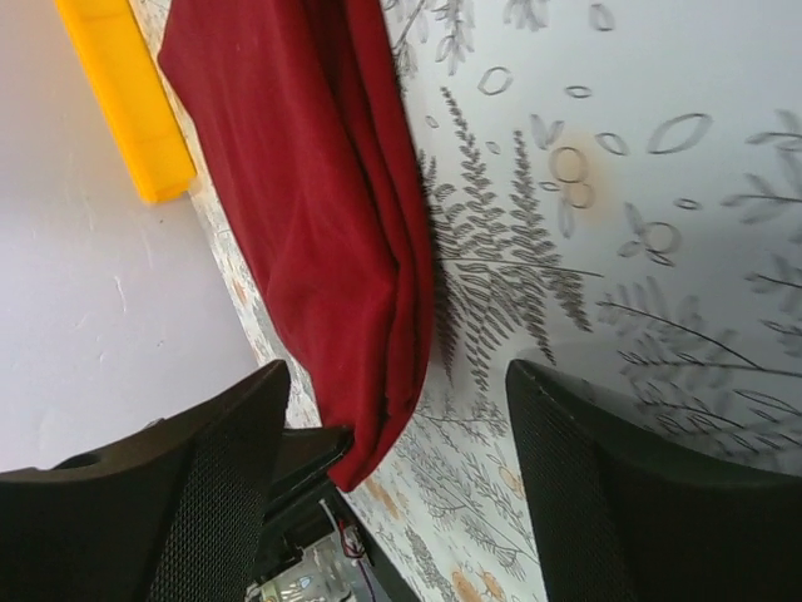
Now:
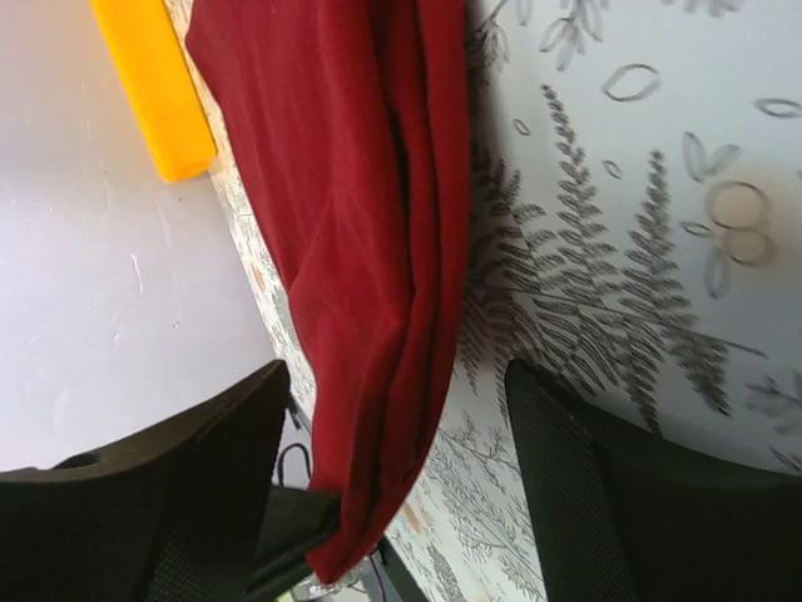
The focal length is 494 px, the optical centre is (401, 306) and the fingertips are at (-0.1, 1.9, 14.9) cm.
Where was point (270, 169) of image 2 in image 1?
[241, 183]
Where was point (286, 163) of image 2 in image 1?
[255, 177]
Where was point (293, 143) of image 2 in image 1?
[260, 158]
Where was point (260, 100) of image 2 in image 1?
[229, 122]
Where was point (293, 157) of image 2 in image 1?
[261, 170]
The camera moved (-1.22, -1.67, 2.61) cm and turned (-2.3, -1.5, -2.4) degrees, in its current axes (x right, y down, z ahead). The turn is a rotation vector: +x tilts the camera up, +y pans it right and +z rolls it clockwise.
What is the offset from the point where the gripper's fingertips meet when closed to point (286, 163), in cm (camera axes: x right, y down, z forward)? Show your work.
In image 1: (255, 177)
Lens distortion: small
Corrected for the turn = (255, 177) rotated by (2.3, 1.5, 2.4) degrees = (273, 151)
Shift in x = 273 - 286 = -13 px
Pixels from centre = 273 - 401 = -128 px
Depth = (focal length * move right - pixels from centre * move ahead) / shift = (494 * (-1.22) - (-128) * 2.61) / (-13) = (-602.68 - (-334.08)) / (-13) = -268.6 / (-13) = 20.7 cm
Right of the camera = (x - centre x) * depth / focal length = (286 - 401) * 20.7 / 494 = -4.8 cm
Down from the camera = (y - centre y) * depth / focal length = (163 - 306) * 20.7 / 494 = -6.0 cm
Offset = (right, down, depth) - fingertips = (-4.8, -6.0, 20.7) - (-0.1, 1.9, 14.9) = (-4.7, -7.9, 5.8) cm
Is that point where the fingertips would close? no
